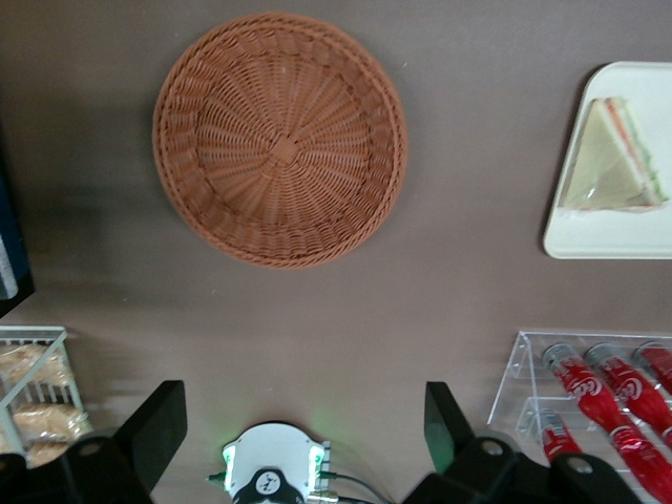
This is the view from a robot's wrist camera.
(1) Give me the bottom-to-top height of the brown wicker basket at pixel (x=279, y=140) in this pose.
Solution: 5.8 cm.
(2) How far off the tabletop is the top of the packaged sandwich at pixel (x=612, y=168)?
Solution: 2.6 cm.
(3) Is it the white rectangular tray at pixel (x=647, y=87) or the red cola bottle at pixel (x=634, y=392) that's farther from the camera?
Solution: The red cola bottle.
